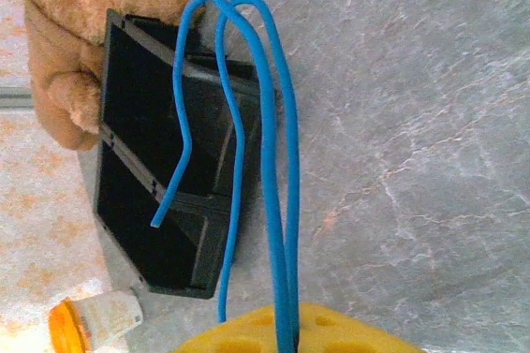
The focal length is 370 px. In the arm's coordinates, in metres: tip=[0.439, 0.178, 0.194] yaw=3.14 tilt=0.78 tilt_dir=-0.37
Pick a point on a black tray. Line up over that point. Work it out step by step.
Black tray: pixel (155, 158)
Going straight down, the gripper lands at: (497, 200)
Gap right in the image ≈ -0.282 m
Gap up in the image ≈ 0.008 m
Image right, in the arm's axes = (cos(yaw), sin(yaw)) = (cos(3.14), sin(3.14)) = (-1.000, 0.002)
Image up, in the arm's axes = (-sin(yaw), cos(yaw)) = (-0.002, -1.000)
Move = gap right × image right + gap up × image up = -0.282 × (-1.000, 0.002) + 0.008 × (-0.002, -1.000) = (0.282, -0.009) m
Target = tip + move = (0.439, 0.178) + (0.282, -0.009) = (0.721, 0.169) m
Distance to move = √(0.282² + (-0.009)²) = 0.282 m
Lined up before moving (within 0.02 m)? 0.282 ≥ 0.02, so no
